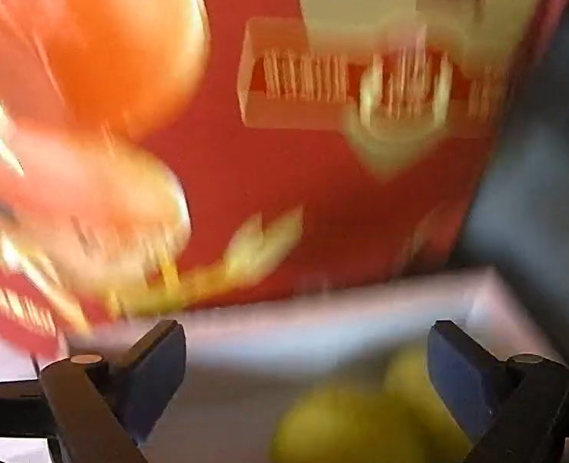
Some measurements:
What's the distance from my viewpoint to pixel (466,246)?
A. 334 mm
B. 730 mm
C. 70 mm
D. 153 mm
A.
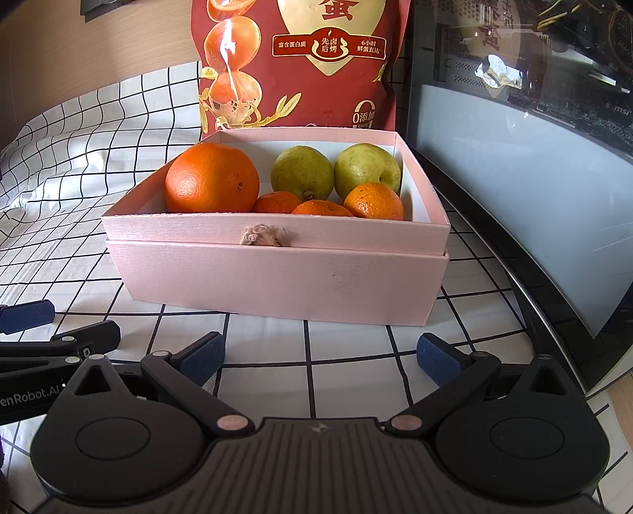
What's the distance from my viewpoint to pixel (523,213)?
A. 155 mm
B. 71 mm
A.
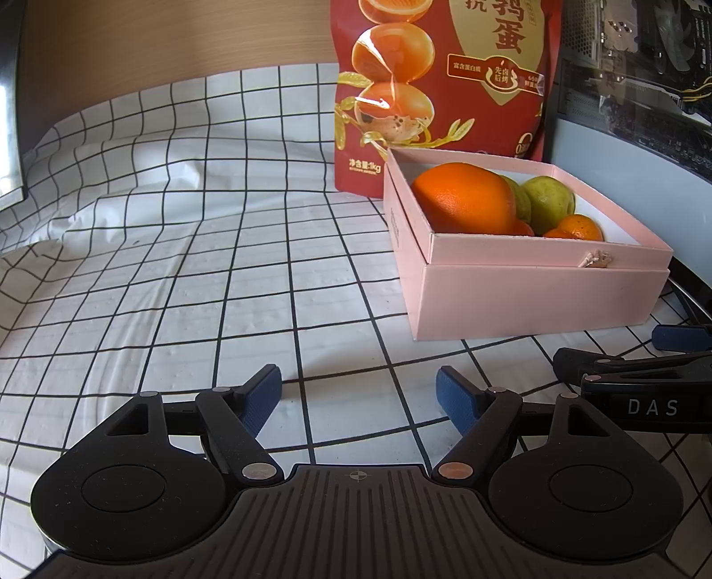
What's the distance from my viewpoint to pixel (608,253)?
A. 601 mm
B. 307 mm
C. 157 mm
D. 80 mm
C.
